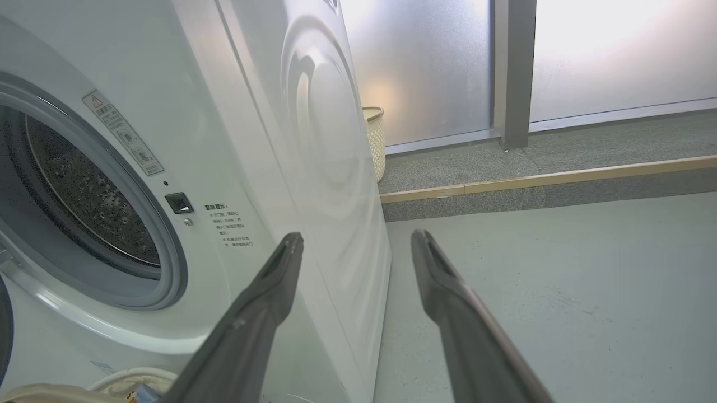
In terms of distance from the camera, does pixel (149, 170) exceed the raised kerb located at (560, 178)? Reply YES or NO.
NO.

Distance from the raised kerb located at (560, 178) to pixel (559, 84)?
16.6 inches.

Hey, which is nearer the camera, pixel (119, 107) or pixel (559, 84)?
Pixel (119, 107).

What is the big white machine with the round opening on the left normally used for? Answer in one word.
Laundry

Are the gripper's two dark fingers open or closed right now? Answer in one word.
Open

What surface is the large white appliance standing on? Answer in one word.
Floor

